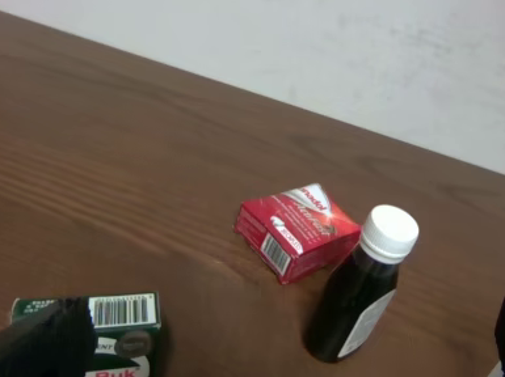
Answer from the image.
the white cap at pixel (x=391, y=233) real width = 3.0 centimeters
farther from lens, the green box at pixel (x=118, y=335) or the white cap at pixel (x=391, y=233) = The white cap
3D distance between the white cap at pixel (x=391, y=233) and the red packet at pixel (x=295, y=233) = 10.4 centimeters
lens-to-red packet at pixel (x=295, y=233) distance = 33.0 centimeters
